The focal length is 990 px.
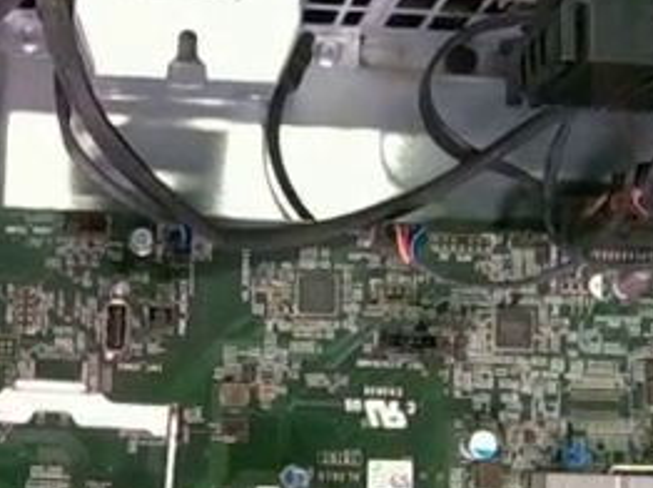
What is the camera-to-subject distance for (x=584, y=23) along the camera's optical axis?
0.24 metres

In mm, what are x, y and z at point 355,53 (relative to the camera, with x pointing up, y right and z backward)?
(59, 8, -325)

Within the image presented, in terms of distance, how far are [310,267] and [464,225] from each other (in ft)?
0.16

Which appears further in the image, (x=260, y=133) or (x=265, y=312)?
(x=260, y=133)

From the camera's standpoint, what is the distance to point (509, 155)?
0.31m

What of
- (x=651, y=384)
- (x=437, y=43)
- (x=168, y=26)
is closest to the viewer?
(x=168, y=26)

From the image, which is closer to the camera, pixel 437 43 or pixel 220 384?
pixel 220 384

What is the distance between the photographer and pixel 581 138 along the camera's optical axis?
32.0 centimetres

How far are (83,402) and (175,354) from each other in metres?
0.06

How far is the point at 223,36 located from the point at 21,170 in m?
0.11

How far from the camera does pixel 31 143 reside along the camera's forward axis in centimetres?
30.0

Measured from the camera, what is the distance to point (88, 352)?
277mm

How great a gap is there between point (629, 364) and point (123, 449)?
15.0 cm

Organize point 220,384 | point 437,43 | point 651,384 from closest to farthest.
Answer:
point 220,384 → point 651,384 → point 437,43

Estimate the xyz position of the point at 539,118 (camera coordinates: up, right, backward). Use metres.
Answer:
(0.034, 0.057, -0.294)

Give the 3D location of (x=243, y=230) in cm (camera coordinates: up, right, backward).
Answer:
(0.4, -2.4, -27.9)

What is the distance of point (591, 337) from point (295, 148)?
0.10 m

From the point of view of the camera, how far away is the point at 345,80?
32.4cm

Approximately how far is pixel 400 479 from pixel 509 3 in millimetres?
140

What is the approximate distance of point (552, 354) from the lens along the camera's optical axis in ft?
0.99

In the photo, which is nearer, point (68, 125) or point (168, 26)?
point (168, 26)

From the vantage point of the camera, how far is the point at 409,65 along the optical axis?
0.33 meters

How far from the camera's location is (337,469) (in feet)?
0.93
